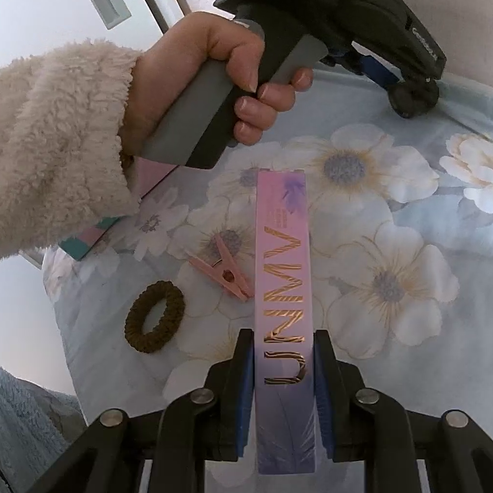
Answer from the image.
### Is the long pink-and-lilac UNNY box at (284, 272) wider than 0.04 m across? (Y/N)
N.

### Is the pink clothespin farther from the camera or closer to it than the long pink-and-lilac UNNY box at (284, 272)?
Farther.

